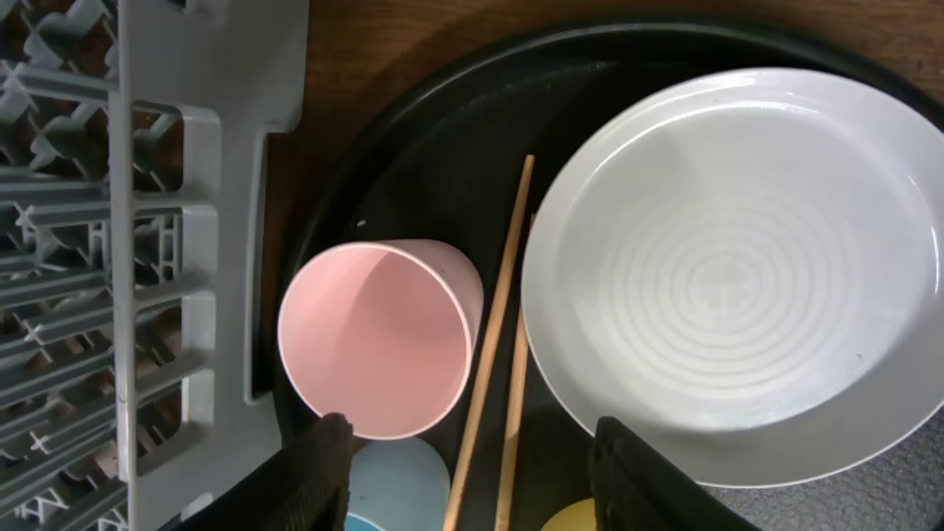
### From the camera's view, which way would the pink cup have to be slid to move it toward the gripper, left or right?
right

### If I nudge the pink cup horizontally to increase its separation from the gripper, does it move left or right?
left

